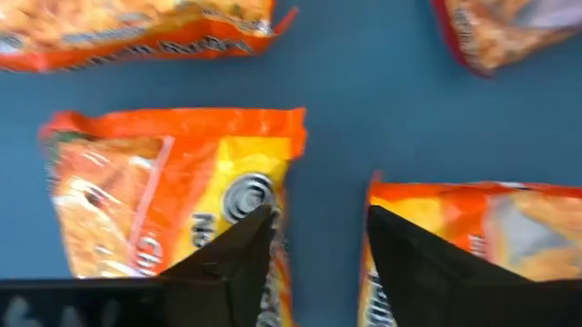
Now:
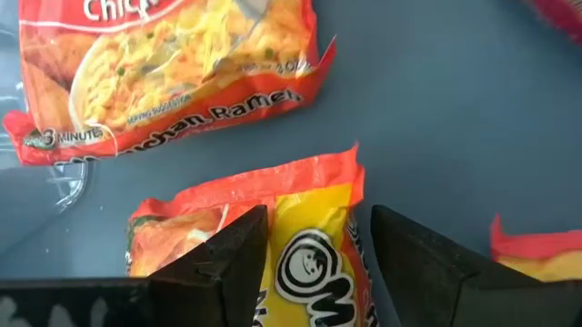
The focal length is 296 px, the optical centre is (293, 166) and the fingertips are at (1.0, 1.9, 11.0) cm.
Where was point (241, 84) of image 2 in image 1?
[198, 25]
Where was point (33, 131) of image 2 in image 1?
out of view
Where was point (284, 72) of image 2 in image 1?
[245, 28]
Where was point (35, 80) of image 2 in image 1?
out of view
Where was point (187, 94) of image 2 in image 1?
[142, 26]
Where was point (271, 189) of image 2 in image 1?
[216, 129]
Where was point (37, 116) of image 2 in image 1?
out of view
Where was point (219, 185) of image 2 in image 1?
[160, 115]
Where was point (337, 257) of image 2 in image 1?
[275, 196]
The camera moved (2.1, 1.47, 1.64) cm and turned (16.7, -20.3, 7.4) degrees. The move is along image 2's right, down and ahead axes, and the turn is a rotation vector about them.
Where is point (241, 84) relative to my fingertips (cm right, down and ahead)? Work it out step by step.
In image 1: (198, 25)
Lens distortion: small
Corrected for the turn = (198, 25) rotated by (-16.7, 20.3, -7.4) degrees = (300, 130)
Parallax in x = 300 - 241 = 59 px
Pixels from centre = 300 - 293 = 7 px
Depth = (focal length · move right - pixels from centre · move ahead) / parallax = (296 · 2.1 - 7 · 1.64) / 59 = (621.6 - 11.48) / 59 = 610.12 / 59 = 10.3 cm
Right of the camera = (x - centre x) · depth / focal length = (241 - 293) · 10.3 / 296 = -1.8 cm
Down from the camera = (y - centre y) · depth / focal length = (84 - 166) · 10.3 / 296 = -2.9 cm
From the fingertips = (right, down, depth) - fingertips = (-1.8, -2.9, 10.3) - (1.0, 1.9, 11.0) = (-2.8, -4.8, -0.7) cm
Is that point where the fingertips would close? no
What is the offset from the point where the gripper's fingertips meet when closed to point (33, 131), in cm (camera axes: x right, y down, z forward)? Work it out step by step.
In image 1: out of view, so can't triangulate
Estimated depth ≈ 11.3 cm
Right of the camera ≈ -10.1 cm
Down from the camera ≈ -1.4 cm
From the fingertips = (right, down, depth) - fingertips = (-10.1, -1.4, 11.3) - (1.0, 1.9, 11.0) = (-11.1, -3.3, 0.3) cm
Is that point where the fingertips would close? no
